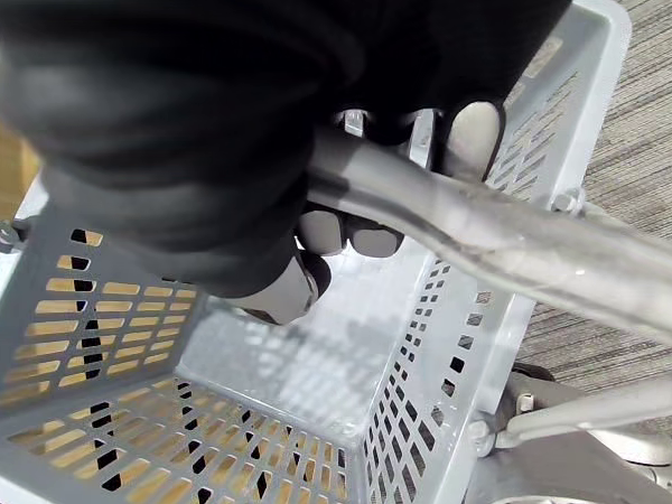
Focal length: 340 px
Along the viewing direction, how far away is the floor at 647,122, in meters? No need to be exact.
0.61 m
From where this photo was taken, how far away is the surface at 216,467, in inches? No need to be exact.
9 in
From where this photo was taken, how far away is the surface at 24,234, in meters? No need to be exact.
0.17 m
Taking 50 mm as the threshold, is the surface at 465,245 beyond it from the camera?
yes
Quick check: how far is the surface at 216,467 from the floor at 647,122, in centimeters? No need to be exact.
83 cm
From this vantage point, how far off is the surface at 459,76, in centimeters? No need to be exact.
7 cm
